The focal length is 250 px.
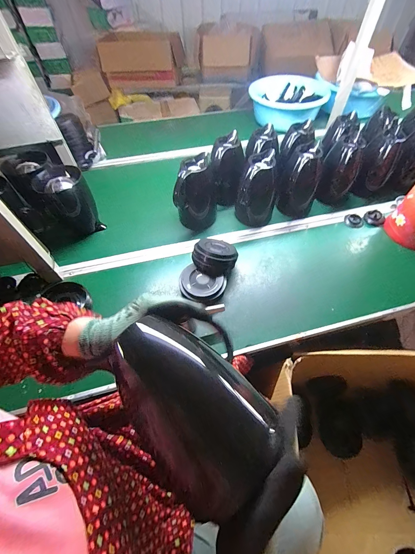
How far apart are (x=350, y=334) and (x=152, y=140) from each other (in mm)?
1196

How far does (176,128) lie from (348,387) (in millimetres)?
1284

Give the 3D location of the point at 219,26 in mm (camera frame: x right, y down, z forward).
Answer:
(81, -1688, 1620)

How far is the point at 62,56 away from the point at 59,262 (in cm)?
142.8

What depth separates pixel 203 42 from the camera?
1647 mm

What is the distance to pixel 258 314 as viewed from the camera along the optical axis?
0.638 meters

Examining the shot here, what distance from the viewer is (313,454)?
74.0 centimetres

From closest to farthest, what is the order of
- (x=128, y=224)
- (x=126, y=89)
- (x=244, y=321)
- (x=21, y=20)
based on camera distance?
1. (x=244, y=321)
2. (x=128, y=224)
3. (x=21, y=20)
4. (x=126, y=89)

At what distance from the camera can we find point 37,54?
146.4 centimetres

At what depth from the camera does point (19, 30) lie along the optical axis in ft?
4.204

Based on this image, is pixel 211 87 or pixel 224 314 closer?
pixel 224 314

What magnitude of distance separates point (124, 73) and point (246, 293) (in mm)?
1741

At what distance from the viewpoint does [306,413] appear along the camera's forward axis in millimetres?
779

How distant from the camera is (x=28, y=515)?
212 mm

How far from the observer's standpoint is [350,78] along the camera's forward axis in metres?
0.911

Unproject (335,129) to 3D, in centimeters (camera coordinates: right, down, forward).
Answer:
(41.7, -48.0, 77.6)

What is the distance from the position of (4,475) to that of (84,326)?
0.520ft

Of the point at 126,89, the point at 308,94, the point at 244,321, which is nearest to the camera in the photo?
the point at 244,321

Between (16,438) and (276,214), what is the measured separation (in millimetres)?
781

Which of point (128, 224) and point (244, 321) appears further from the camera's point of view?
point (128, 224)

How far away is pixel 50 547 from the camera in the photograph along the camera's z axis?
20.8 centimetres

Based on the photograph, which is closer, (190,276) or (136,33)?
(190,276)

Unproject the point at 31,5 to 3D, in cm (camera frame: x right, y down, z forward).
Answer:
(-85.4, -132.3, 119.5)
